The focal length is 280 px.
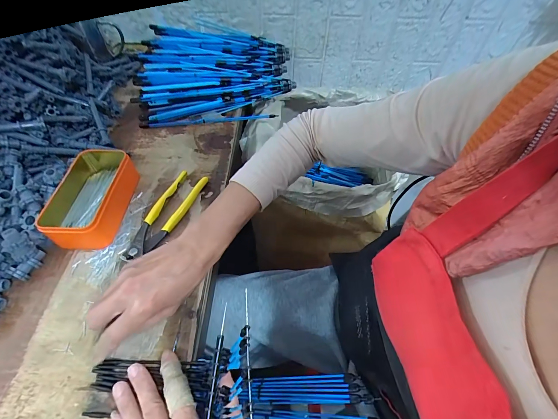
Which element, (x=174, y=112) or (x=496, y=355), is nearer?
(x=496, y=355)

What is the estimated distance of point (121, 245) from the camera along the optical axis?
1.198ft

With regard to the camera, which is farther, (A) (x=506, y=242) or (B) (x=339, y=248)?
(B) (x=339, y=248)

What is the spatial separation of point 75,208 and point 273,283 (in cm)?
30.5

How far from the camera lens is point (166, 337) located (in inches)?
11.89

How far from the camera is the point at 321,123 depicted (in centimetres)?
36.1

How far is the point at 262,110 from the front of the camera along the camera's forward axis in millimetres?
606

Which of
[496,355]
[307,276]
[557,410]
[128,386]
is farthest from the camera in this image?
[307,276]

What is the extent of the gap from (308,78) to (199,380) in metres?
0.643

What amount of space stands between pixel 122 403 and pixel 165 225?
0.198 metres

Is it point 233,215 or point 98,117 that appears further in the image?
point 98,117

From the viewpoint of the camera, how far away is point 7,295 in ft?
1.060

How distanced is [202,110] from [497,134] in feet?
1.513

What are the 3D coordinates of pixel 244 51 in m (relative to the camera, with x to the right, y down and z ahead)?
(-0.071, -0.325, 0.569)

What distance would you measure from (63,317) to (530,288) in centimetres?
43.0

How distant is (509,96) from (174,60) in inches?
21.53

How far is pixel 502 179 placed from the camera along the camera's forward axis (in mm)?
173

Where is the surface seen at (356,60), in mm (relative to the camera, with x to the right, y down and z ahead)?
(191, -364, 675)

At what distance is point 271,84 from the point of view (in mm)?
531

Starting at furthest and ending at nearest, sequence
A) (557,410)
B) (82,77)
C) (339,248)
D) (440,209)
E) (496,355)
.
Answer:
(339,248) > (82,77) > (440,209) > (496,355) > (557,410)

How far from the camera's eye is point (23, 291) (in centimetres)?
32.8

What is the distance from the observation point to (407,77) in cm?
70.6

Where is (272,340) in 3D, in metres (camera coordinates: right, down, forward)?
(-0.009, 0.186, 0.393)
